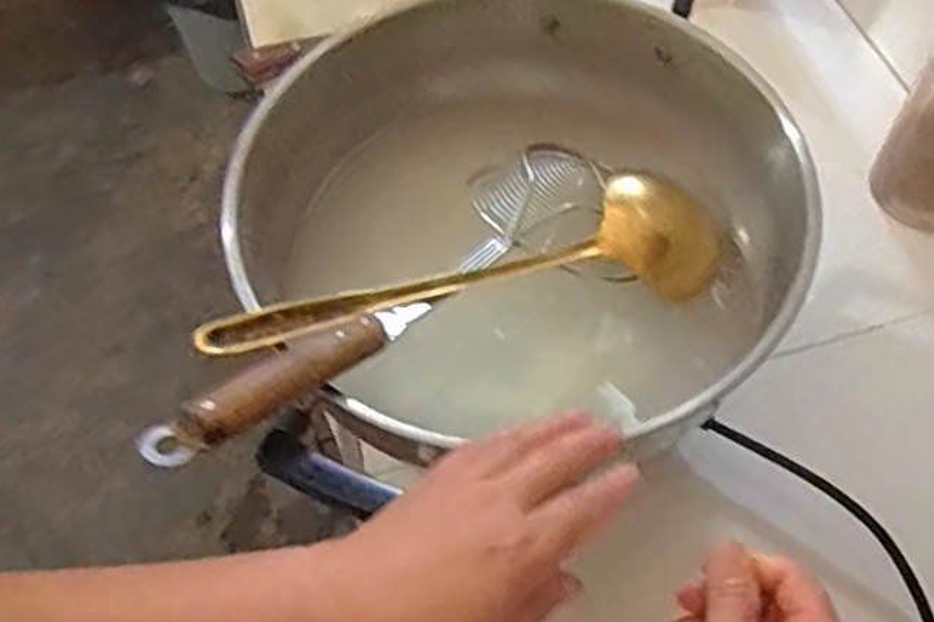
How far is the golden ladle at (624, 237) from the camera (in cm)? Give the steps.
Edges: (195, 330), (721, 267)
True size ≈ 32.4 cm
Apparent size = √((721 - 195)² + (330 - 267)²) = 530 px
Focal length ≈ 910 px
Depth = focal length · true size / apparent size = 910 · 32.4 / 530 = 55.6 cm
